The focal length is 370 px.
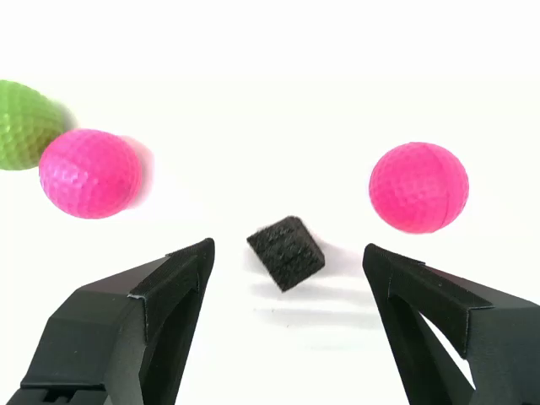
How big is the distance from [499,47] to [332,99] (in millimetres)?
78

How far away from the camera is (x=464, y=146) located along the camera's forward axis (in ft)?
0.572

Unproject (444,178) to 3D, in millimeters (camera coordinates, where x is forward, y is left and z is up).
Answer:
(146, -69, 7)

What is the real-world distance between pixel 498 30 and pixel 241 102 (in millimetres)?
122

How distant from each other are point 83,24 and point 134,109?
49mm

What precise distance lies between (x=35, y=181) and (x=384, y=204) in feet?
0.582

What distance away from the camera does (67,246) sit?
0.647ft

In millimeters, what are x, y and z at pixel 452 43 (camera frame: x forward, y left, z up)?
(173, -85, 71)

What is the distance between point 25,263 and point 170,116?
0.366 ft

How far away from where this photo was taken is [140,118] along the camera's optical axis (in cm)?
18.9

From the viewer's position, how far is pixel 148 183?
19.0cm

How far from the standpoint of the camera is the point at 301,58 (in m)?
0.180

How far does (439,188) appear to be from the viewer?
0.480 ft

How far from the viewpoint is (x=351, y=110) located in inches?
7.02

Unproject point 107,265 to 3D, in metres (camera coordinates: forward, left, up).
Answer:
(0.196, 0.085, -0.037)

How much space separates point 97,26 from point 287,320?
177mm

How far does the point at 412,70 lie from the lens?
17.5 cm

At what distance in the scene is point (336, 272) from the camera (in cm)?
18.3
